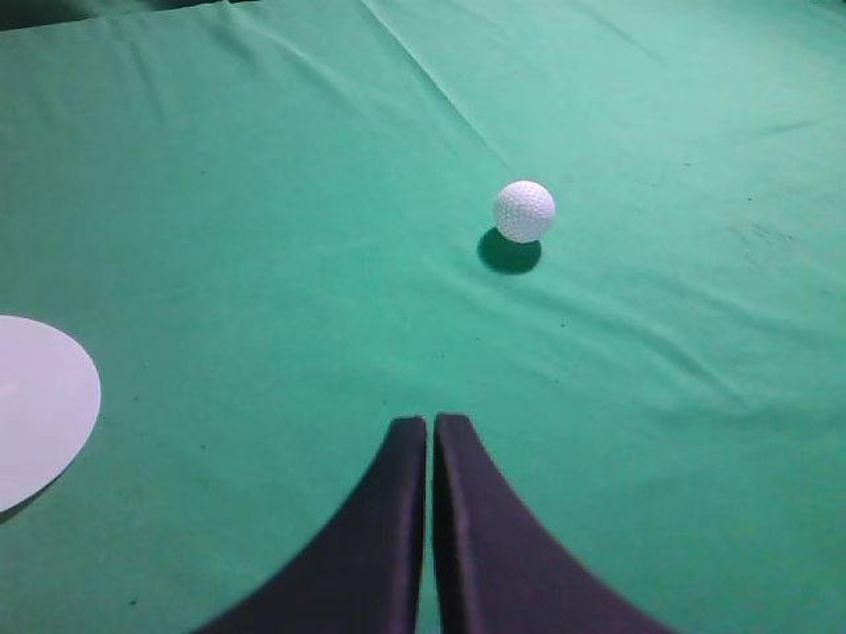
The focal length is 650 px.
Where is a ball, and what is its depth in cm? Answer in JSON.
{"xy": [524, 208], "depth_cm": 40.6}
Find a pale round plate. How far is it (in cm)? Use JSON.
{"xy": [48, 375], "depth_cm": 33.1}
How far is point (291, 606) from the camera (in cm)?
6.3
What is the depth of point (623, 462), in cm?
33.0
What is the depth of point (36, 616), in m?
0.261
